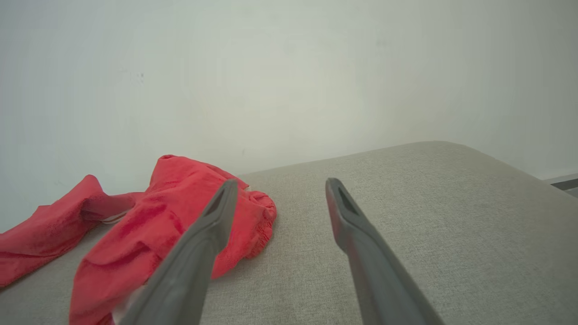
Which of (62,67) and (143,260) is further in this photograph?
(62,67)

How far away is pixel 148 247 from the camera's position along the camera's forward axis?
180 mm

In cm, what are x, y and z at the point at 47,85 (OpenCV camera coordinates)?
(-64.5, -25.1, 54.7)

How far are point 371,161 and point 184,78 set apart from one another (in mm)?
489

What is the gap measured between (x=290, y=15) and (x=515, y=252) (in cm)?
57.3

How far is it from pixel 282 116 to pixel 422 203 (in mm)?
415

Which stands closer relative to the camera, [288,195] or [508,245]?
[508,245]

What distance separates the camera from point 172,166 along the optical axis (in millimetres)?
253

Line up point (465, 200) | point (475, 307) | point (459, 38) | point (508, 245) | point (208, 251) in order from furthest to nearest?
point (459, 38) > point (465, 200) > point (508, 245) > point (475, 307) > point (208, 251)

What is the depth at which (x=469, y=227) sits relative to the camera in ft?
0.768

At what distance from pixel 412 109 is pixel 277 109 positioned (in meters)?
0.359

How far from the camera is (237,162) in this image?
646mm

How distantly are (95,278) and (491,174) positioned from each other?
48.7cm

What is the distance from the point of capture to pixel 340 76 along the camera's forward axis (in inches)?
21.63

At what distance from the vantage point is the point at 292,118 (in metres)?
0.593

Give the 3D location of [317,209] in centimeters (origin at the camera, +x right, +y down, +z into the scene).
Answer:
(3.7, 4.0, 30.4)

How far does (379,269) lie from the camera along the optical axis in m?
0.063

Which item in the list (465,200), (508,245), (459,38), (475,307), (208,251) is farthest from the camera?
(459,38)

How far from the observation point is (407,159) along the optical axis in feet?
1.316

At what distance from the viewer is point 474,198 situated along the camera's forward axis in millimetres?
273

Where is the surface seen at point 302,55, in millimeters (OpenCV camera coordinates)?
(28, -301, 529)

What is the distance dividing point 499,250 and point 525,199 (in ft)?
0.365

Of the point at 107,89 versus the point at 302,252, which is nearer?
the point at 302,252
